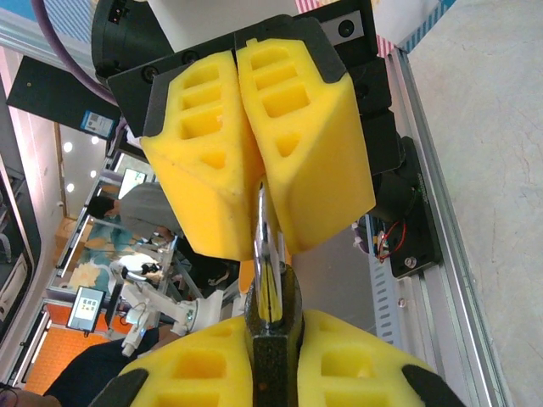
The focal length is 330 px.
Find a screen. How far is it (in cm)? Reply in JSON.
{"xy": [87, 308], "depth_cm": 273.3}
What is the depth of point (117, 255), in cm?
369.8
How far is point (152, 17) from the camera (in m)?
0.179
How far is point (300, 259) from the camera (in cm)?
69.0
